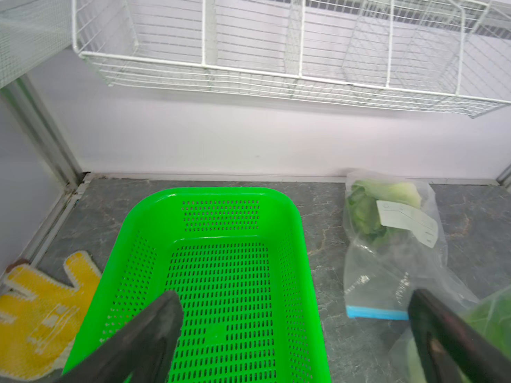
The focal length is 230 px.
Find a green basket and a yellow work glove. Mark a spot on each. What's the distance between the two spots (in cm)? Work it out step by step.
Green basket: pixel (215, 245), depth ≈ 44.0 cm
Yellow work glove: pixel (22, 346), depth ≈ 30.4 cm
Gap in the image plane ≈ 22.2 cm
Depth gap = 44.0 - 30.4 = 13.6 cm
Straight-line distance = √(gap in the image plane² + depth gap²) = √(22.2² + 13.6²) = 26.0 cm
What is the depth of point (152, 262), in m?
0.373
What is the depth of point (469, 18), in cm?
40.0
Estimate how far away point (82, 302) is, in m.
0.345
